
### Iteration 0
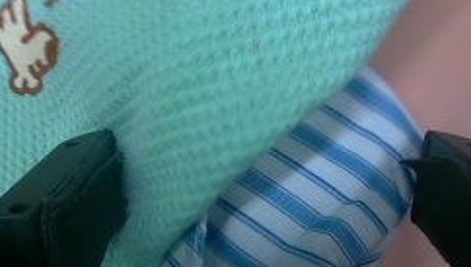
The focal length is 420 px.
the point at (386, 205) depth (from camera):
9.9 centimetres
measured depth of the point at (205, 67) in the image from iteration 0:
8.7 centimetres

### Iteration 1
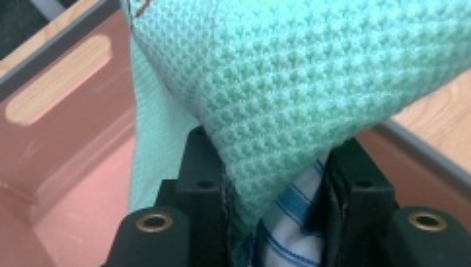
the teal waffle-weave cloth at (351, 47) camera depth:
7.6 centimetres
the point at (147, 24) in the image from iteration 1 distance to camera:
10.3 centimetres
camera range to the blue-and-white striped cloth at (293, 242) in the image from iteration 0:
9.3 centimetres
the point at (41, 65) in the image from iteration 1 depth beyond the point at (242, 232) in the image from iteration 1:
18.5 centimetres
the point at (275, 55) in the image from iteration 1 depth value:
8.1 centimetres
